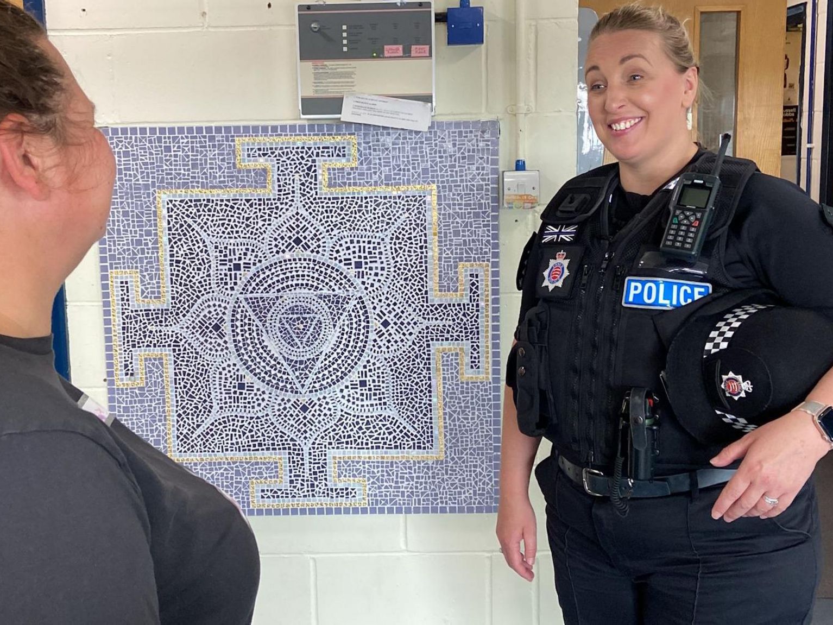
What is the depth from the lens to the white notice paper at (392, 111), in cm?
202.5
